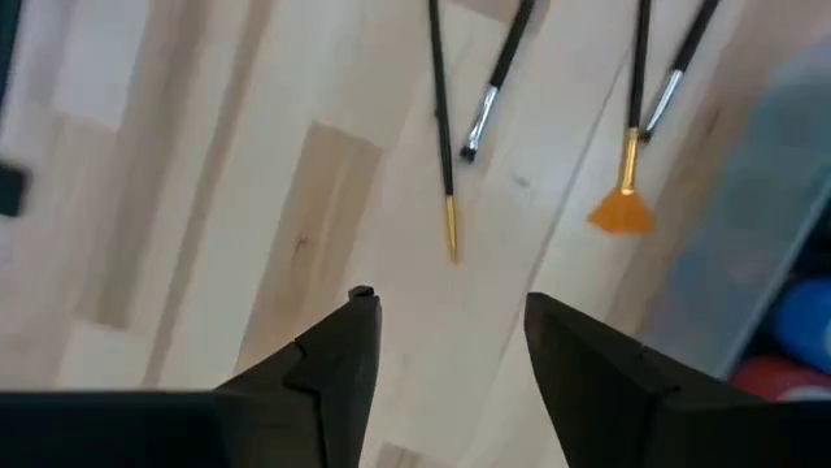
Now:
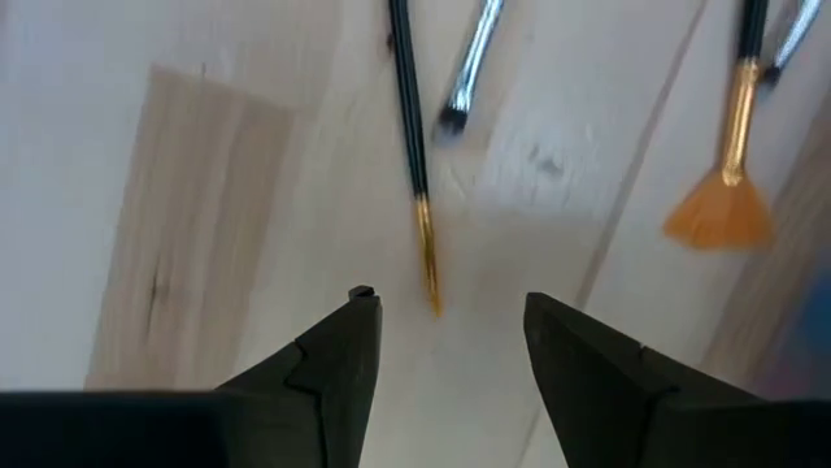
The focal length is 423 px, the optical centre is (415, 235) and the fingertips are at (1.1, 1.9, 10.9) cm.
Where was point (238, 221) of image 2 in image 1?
[349, 206]
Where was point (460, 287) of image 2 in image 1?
[469, 248]
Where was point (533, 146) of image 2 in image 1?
[512, 170]
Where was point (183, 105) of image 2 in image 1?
[325, 143]
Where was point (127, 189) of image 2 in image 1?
[291, 188]
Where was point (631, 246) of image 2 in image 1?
[569, 229]
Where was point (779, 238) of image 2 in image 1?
[657, 227]
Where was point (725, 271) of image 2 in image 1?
[625, 246]
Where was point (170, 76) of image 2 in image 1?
[319, 127]
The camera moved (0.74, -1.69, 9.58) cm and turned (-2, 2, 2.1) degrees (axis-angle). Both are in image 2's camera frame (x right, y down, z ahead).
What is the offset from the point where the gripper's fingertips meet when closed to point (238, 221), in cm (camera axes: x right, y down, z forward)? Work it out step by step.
Match in image 1: (349, 206)
Lens distortion: small
Without the rotation = (349, 206) rotated by (2, -2, -2.1) degrees = (332, 194)
Parallax in x = 332 - 238 = 94 px
Pixels from centre = 332 - 415 = -83 px
Depth = (focal length · move right - pixels from centre · move ahead) / parallax = (423 · 0.74 - (-83) · 9.58) / 94 = (313.02 - (-795.14)) / 94 = 1108.16 / 94 = 11.8 cm
Right of the camera = (x - centre x) · depth / focal length = (238 - 415) · 11.8 / 423 = -4.9 cm
Down from the camera = (y - centre y) · depth / focal length = (221 - 235) · 11.8 / 423 = -0.4 cm
From the fingertips = (right, down, depth) - fingertips = (-4.9, -0.4, 11.8) - (1.1, 1.9, 10.9) = (-6.0, -2.3, 0.9) cm
If I closed now, would that point be between the fingertips? no
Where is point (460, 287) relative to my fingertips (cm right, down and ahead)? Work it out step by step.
Match in image 1: (469, 248)
Lens distortion: small
Without the rotation = (469, 248) rotated by (2, -2, -2.1) degrees = (454, 232)
Parallax in y = 232 - 287 = -55 px
Pixels from centre = 232 - 235 = -3 px
Depth = (focal length · move down - pixels from centre · move ahead) / parallax = (423 · (-1.69) - (-3) · 9.58) / (-55) = (-714.87 - (-28.74)) / (-55) = -686.13 / (-55) = 12.5 cm
Right of the camera = (x - centre x) · depth / focal length = (460 - 415) · 12.5 / 423 = 1.3 cm
Down from the camera = (y - centre y) · depth / focal length = (287 - 235) · 12.5 / 423 = 1.5 cm
From the fingertips = (right, down, depth) - fingertips = (1.3, 1.5, 12.5) - (1.1, 1.9, 10.9) = (0.2, -0.4, 1.6) cm
If I closed now, would that point be between the fingertips? no
